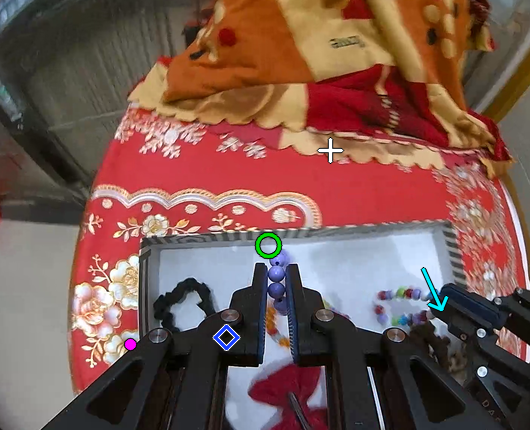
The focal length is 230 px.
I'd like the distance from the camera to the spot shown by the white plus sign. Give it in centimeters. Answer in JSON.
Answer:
{"estimate_cm": 27.4}
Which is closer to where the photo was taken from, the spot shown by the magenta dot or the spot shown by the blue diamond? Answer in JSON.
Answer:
{"estimate": "spot shown by the blue diamond"}
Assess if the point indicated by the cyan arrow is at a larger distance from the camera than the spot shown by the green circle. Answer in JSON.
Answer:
{"estimate": false}
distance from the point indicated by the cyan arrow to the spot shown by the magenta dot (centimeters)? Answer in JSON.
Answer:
{"estimate_cm": 26.6}
